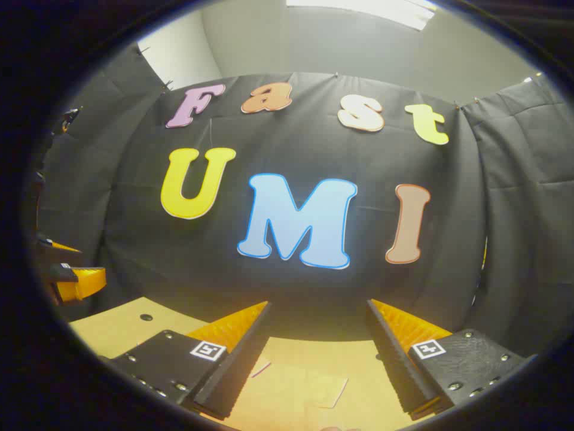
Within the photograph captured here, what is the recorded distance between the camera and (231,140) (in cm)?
69.6

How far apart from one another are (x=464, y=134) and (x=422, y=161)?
0.361 metres

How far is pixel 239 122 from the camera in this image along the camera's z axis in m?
0.704

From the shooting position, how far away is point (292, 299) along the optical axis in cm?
57.1

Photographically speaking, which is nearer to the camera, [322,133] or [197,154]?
[322,133]

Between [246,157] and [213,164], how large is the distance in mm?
141

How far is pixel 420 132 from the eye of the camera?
55.7 centimetres

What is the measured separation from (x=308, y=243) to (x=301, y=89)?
74.7 centimetres

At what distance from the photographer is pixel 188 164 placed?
704mm

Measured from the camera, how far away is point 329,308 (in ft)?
1.822

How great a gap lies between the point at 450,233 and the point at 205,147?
1.030m

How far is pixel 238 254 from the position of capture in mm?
608

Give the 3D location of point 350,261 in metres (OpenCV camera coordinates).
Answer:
(0.193, 0.161, 0.550)

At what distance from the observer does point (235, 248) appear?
0.613 metres

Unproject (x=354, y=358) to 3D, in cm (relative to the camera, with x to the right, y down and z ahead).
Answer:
(18.9, 52.2, 42.0)

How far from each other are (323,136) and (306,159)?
0.121m

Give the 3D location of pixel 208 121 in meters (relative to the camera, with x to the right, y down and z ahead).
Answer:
(-0.377, -0.481, 0.729)

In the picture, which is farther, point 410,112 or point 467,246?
point 410,112

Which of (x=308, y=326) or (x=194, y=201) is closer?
(x=308, y=326)

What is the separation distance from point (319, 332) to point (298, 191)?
56.4 cm

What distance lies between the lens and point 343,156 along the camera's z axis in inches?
23.41
